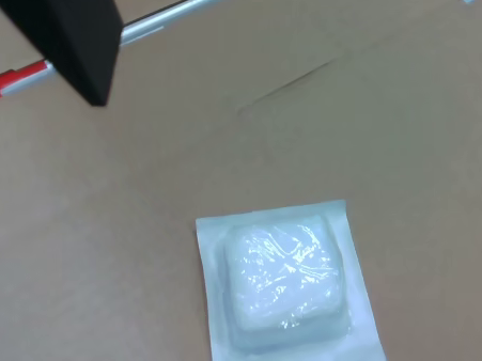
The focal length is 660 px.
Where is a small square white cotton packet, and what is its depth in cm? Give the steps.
Location: (283, 280)
Edges: (207, 299), (363, 280)
Size in the image = √((363 - 207)² + (299 - 280)²) = 157 px
True size ≈ 7.2 cm
Distance from the camera = focal length · true size / size in the image = 660 · 7.2 / 157 = 30.3 cm
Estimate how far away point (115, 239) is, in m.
0.31
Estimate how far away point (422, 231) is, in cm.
33.0
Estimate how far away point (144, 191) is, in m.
0.32
